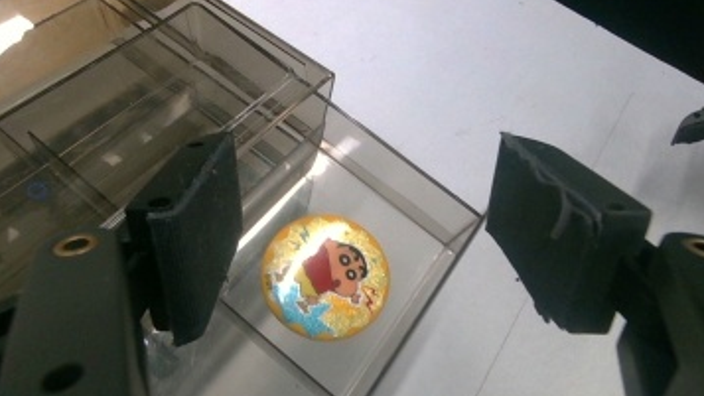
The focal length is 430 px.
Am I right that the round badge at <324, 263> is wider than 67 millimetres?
no
